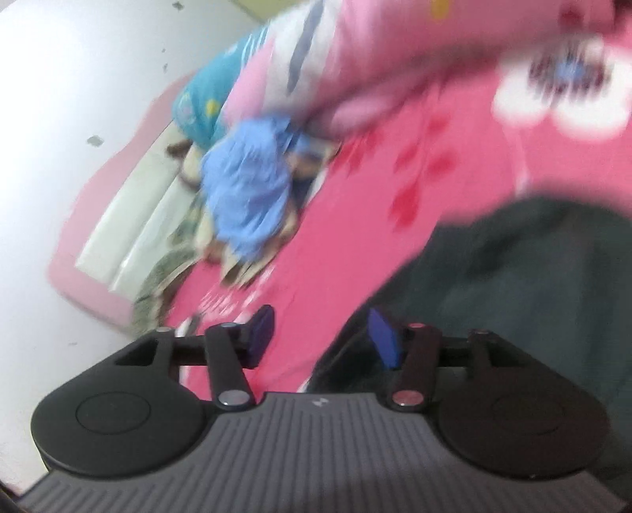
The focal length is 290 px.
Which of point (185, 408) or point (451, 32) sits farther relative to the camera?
point (451, 32)

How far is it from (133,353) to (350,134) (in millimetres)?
466

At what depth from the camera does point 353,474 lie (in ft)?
0.13

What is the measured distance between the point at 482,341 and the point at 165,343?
99mm

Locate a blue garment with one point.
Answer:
[252,185]

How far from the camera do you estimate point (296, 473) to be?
3.9cm

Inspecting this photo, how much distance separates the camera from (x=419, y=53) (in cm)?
29.8

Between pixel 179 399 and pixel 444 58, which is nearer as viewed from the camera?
pixel 179 399

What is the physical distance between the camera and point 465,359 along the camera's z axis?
0.08m

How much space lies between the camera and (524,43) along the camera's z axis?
21.0 centimetres

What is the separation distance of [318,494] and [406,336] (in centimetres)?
6.5

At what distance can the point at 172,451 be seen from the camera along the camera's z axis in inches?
1.55

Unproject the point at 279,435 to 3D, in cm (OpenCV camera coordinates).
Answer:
(-0.8, 3.4, 4.7)

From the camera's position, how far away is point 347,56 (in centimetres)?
34.9

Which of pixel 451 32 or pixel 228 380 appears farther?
pixel 451 32

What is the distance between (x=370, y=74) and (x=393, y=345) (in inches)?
15.90

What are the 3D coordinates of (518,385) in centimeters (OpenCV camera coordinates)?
(4.8, 3.3, 5.5)

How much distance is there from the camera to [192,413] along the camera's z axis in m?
0.05

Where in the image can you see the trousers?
(533,284)
